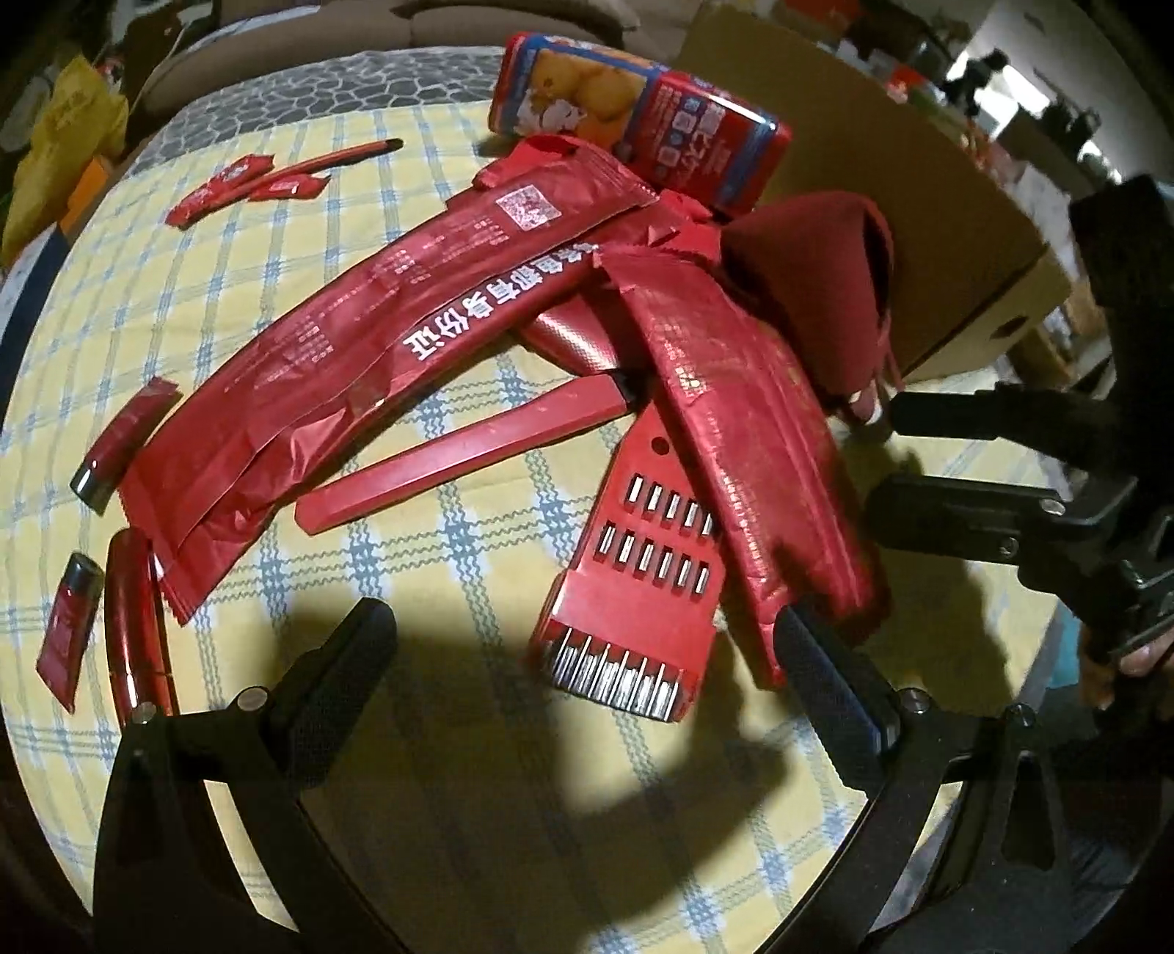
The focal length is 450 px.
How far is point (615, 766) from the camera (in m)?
0.105
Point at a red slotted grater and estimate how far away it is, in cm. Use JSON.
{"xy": [637, 573], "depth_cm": 12.1}
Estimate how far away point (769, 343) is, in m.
0.158
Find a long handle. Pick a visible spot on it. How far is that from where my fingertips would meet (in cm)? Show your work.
Where the fingertips would meet: pixel (581, 593), depth ≈ 13.1 cm
Long handle: pixel (455, 470), depth ≈ 12.7 cm
Forward = object depth - fingertip depth = 12.7 - 13.1 = -0.4 cm
Right of the fingertips ≈ -3.6 cm
Down from the fingertips ≈ -3.6 cm
Total distance = √(forward² + right² + down²) = √((-0.4)² + (-3.6)² + (-3.6)²) = 5.1 cm
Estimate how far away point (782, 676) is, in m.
0.126
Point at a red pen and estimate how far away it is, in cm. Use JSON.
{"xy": [345, 158], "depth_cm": 18.3}
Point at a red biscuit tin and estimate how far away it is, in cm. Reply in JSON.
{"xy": [637, 118], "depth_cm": 17.4}
